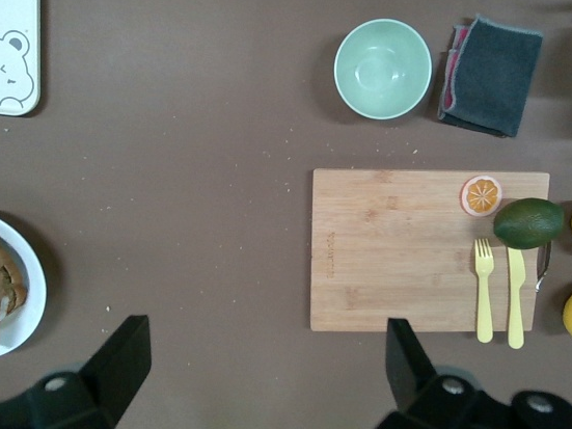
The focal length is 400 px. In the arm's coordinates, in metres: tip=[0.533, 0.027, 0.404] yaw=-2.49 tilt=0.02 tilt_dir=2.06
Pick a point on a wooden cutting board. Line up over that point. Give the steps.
Wooden cutting board: at (393, 234)
Going straight down, the gripper lands at: (288, 185)
Offset right in the image ≈ 0.147 m
Offset up in the image ≈ -0.068 m
Image right, in the arm's axes = (cos(yaw), sin(yaw)) = (cos(-2.49), sin(-2.49)) = (-0.795, -0.606)
Image up, in the arm's axes = (-sin(yaw), cos(yaw)) = (0.606, -0.795)
Move = offset right × image right + offset up × image up = 0.147 × (-0.795, -0.606) + (-0.068) × (0.606, -0.795) = (-0.158, -0.035) m
Target = tip + move = (0.533, 0.027) + (-0.158, -0.035) = (0.375, -0.008) m
Distance to move = √((-0.158)² + (-0.035)²) = 0.162 m
Lined up before moving (within 0.02 m)? 0.162 ≥ 0.02, so no
